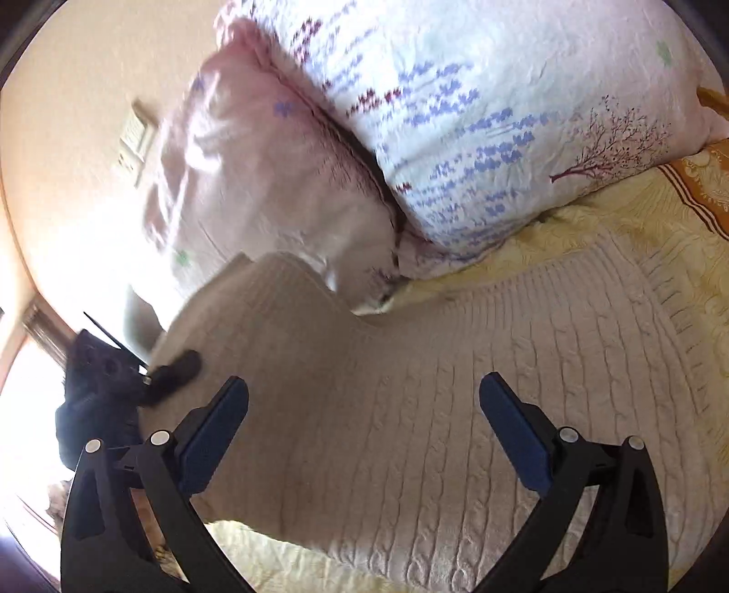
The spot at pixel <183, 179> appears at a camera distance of 30 centimeters.
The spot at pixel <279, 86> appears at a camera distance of 24 centimeters.
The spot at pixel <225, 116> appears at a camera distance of 24 centimeters.
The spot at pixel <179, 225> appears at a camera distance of 32 centimeters.
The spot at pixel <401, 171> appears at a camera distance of 24 centimeters.
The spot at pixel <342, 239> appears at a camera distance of 29 centimeters.
